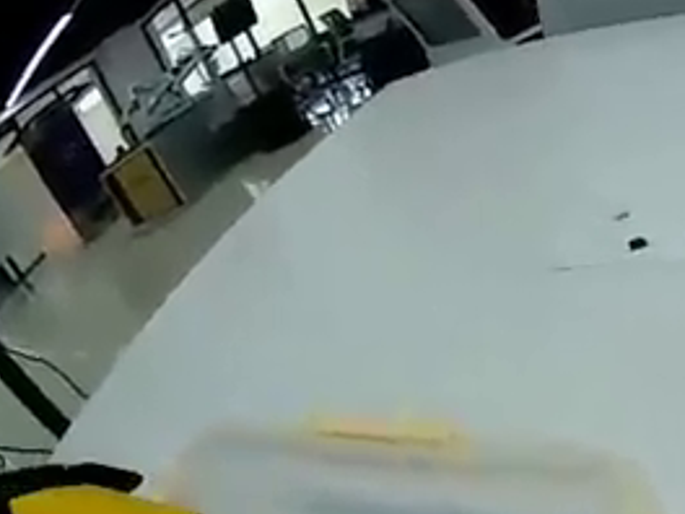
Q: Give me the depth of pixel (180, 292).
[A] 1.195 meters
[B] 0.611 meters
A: [B] 0.611 meters
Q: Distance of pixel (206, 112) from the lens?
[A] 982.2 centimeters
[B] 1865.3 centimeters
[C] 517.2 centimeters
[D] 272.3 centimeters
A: [C] 517.2 centimeters
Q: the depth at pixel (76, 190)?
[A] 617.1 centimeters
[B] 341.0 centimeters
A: [A] 617.1 centimeters
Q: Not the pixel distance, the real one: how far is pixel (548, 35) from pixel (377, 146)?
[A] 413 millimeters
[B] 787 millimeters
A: [A] 413 millimeters
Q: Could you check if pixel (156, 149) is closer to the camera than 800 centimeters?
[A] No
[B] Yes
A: [B] Yes
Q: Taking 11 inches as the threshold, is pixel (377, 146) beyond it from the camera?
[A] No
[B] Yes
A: [B] Yes
